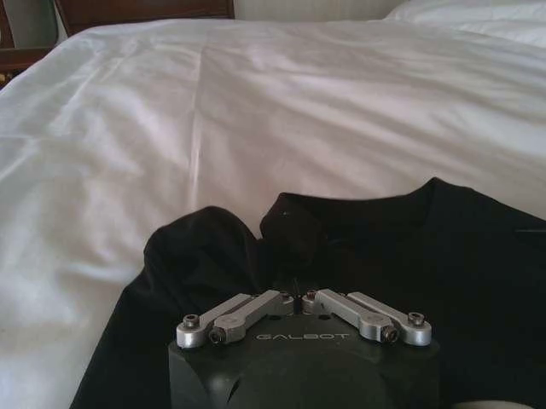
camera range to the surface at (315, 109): 457 millimeters
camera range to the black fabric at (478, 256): 236 millimeters
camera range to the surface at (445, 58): 609 millimeters
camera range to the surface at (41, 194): 306 millimeters
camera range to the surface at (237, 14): 2736 millimeters
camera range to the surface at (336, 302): 151 millimeters
